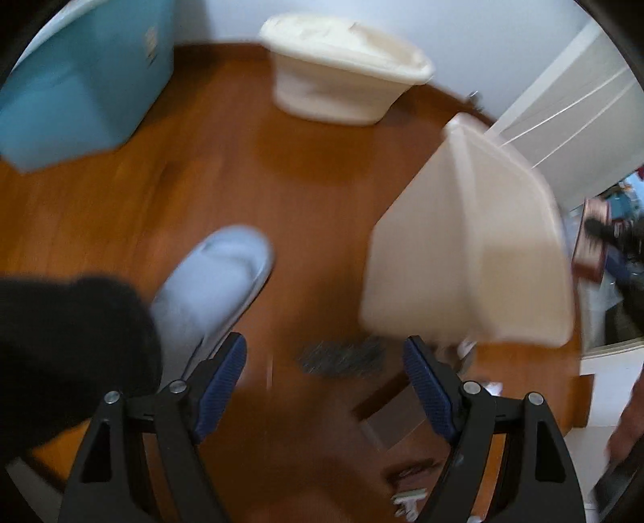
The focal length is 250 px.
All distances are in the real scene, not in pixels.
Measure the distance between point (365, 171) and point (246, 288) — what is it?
0.336 metres

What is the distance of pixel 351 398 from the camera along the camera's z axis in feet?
1.145

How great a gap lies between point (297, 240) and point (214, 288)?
163mm

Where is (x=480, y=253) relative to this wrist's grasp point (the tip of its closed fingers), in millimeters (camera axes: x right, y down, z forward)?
(124, -49, 34)

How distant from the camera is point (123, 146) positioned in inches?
14.62

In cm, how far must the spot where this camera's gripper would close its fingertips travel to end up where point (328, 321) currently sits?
24.9

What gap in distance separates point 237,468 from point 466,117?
111.4 centimetres

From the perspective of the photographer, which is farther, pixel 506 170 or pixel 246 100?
pixel 246 100

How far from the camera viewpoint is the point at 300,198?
422 millimetres

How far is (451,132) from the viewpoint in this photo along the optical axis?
21.0cm

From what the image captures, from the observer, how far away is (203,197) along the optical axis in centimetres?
38.2

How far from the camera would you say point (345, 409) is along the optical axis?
0.342 metres

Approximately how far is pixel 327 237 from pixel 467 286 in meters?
0.277

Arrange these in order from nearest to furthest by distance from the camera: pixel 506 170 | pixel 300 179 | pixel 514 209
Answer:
pixel 506 170
pixel 514 209
pixel 300 179

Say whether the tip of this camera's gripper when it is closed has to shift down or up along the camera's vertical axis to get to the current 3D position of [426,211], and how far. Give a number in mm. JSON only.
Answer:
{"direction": "up", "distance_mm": 101}

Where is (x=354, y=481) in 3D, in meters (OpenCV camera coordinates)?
(0.058, 0.353, 0.307)

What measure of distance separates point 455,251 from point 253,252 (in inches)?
9.95

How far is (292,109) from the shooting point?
46.7 cm

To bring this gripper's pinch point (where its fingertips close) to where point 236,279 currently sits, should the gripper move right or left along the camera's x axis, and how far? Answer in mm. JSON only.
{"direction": "left", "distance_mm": 106}

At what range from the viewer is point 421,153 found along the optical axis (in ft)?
1.775

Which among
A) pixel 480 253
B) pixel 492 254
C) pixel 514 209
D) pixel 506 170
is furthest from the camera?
pixel 492 254

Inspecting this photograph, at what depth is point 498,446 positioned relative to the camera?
1.237 ft

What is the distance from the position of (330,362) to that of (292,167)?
0.347 metres

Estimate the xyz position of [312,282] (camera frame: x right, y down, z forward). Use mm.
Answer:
(-12, 15, 386)

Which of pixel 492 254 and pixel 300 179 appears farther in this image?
pixel 300 179

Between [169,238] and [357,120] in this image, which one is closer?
[169,238]

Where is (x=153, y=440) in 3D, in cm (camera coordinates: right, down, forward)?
(-26.0, 26.1, 25.4)
